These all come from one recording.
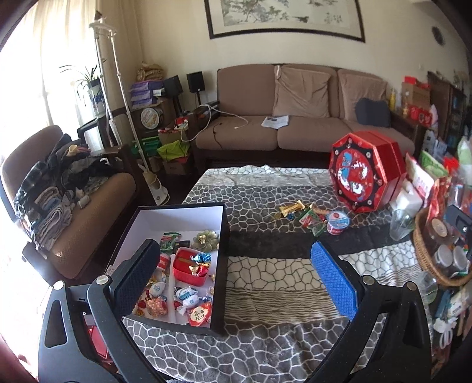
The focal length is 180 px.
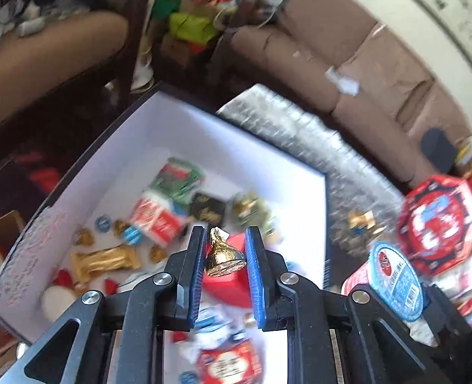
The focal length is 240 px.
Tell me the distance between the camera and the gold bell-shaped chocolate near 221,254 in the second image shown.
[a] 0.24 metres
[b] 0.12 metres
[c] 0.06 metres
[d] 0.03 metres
[b]
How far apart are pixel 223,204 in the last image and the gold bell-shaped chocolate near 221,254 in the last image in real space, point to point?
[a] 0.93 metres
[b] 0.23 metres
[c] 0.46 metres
[b]
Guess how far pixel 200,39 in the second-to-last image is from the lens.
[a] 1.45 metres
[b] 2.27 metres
[a]
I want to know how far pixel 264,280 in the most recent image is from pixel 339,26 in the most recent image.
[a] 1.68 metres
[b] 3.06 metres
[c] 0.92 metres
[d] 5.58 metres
[a]
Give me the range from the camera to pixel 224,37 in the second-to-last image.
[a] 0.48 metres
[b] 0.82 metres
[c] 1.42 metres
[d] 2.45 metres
[c]
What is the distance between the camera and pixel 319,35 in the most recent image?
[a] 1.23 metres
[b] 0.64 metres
[a]
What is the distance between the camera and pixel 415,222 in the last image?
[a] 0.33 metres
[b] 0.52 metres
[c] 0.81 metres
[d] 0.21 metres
[b]
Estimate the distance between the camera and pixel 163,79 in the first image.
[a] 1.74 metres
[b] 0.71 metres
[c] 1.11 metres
[a]
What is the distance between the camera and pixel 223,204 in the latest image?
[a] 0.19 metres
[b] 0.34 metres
[b]
